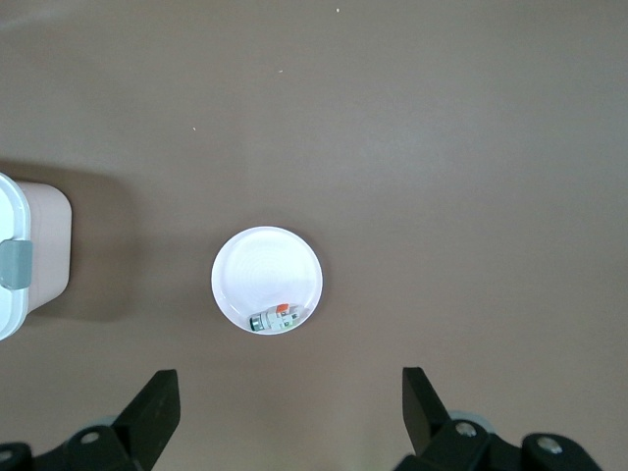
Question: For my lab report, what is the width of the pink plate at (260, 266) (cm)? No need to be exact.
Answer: Around 19cm across.

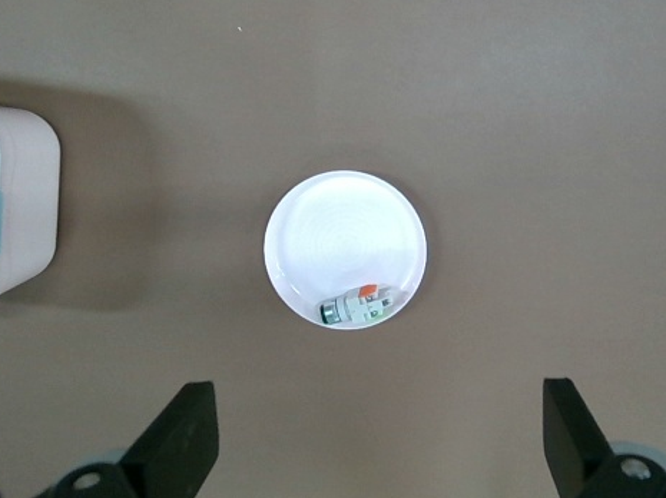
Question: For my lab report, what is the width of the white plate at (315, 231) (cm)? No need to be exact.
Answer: Around 19cm across.

